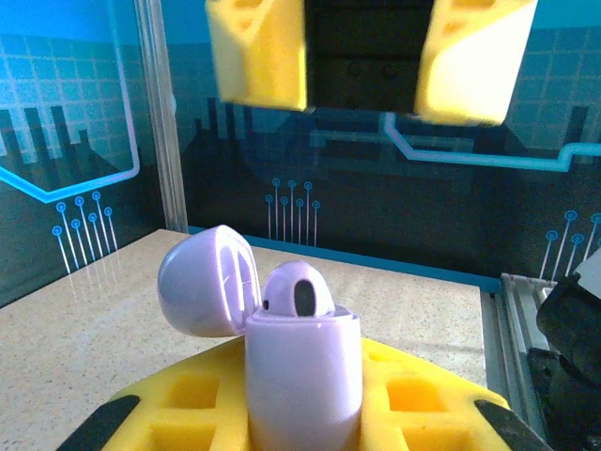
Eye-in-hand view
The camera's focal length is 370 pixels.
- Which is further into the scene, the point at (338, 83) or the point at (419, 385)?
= point at (338, 83)
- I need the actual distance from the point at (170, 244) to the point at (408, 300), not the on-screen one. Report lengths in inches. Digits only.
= 19.8
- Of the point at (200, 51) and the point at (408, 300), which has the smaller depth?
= point at (408, 300)
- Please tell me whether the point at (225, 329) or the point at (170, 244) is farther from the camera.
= point at (170, 244)
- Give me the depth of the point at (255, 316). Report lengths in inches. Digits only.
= 2.4
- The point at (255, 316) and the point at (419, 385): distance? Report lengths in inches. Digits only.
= 1.3
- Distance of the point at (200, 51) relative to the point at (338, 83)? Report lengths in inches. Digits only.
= 26.8
